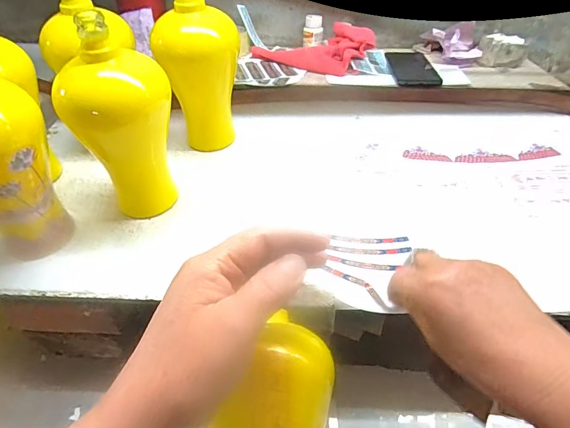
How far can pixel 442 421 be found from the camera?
16.34 inches

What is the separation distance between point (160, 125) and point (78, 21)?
11.1 centimetres

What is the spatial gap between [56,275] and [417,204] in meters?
0.409

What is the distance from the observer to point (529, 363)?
0.774ft

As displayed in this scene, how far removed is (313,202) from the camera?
48.9cm

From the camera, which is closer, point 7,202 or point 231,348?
point 231,348

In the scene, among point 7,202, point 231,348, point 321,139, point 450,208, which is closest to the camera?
point 231,348

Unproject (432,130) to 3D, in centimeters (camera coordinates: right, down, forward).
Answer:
(21.6, -12.2, 57.5)

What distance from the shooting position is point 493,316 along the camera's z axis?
0.256m

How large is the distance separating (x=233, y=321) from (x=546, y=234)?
385mm

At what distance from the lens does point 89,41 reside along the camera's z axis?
34.5cm

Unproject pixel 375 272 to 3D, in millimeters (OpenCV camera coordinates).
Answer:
(88, 58, 387)

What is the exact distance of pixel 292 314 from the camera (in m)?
0.336

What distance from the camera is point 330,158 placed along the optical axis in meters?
0.543

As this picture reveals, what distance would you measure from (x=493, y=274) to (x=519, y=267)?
16.0cm

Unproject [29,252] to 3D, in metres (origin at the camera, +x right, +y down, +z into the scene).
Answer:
(-0.269, 0.041, 0.415)

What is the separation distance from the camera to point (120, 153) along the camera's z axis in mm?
406

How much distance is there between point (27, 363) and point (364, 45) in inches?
27.48

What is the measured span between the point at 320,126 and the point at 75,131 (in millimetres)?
338

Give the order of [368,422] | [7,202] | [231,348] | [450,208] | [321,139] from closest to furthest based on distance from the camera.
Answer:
[231,348] < [7,202] < [368,422] < [450,208] < [321,139]

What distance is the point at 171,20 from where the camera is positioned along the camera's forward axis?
45.1cm

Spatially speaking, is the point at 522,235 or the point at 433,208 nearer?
the point at 522,235
